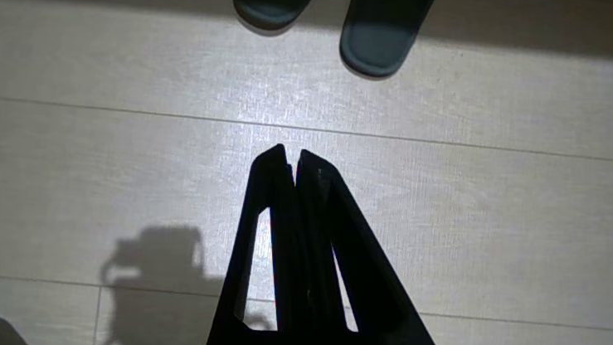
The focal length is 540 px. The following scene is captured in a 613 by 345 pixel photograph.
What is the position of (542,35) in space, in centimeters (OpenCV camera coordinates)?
(28.0, -16.4, 67.4)

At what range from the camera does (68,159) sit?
56.9cm

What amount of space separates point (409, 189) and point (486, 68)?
175 mm

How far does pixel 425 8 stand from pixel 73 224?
471 mm

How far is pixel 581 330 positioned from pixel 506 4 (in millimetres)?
390

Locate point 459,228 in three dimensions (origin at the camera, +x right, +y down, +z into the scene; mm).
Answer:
(171, 64, 627)

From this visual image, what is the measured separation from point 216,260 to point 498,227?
0.324 meters

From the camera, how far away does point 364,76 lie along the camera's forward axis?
2.081 ft

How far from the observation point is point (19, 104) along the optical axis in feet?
1.864

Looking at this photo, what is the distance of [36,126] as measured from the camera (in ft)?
1.864

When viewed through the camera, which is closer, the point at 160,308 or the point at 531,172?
the point at 160,308

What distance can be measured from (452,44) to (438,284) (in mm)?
282

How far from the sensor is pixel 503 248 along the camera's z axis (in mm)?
632

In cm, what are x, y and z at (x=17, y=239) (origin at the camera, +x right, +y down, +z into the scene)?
(-31.5, 7.3, 55.0)

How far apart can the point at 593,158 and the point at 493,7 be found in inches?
8.42

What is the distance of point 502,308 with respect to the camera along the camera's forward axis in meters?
0.622

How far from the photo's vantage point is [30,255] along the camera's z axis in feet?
1.803

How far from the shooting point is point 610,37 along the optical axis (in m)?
0.686

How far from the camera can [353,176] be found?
2.010ft

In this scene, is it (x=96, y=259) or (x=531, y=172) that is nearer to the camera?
(x=96, y=259)
